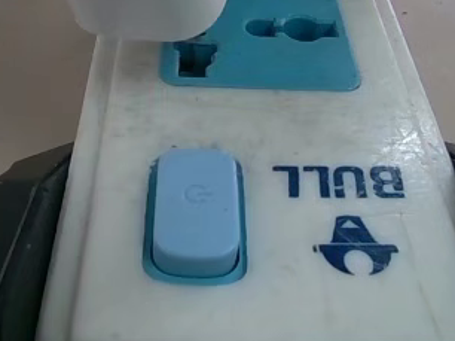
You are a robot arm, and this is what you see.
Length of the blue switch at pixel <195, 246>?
At full length, the blue switch at pixel <195, 246> measures close to 1.8 cm.

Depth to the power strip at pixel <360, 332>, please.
The z-distance from the camera to the power strip at pixel <360, 332> is 6.6 cm.

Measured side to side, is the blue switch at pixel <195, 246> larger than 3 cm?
Nope.

